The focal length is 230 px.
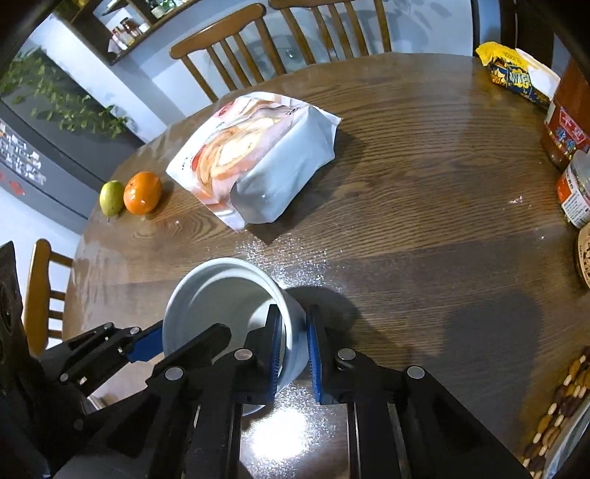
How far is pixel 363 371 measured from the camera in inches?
2.72

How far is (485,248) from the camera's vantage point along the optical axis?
0.119 m

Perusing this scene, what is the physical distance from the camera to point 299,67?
2.611ft

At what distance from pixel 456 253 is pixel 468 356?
7.0 cm

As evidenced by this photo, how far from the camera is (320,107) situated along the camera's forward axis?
22.3cm

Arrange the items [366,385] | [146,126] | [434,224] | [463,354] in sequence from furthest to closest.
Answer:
[146,126], [434,224], [463,354], [366,385]

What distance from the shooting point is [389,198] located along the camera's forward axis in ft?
0.521

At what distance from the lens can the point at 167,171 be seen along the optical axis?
0.272m

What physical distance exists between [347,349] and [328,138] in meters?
0.156

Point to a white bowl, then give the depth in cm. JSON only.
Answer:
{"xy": [221, 295], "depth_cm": 14.3}

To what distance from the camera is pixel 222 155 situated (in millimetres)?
156

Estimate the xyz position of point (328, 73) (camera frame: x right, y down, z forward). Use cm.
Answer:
(5.1, -25.8, 25.1)

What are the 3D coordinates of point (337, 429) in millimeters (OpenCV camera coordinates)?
(30, 117, 115)

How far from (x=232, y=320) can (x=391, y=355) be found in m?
0.110

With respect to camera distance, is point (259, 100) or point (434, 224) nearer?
point (434, 224)

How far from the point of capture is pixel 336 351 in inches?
3.21

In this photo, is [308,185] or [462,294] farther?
[308,185]

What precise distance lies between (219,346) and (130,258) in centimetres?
24.0
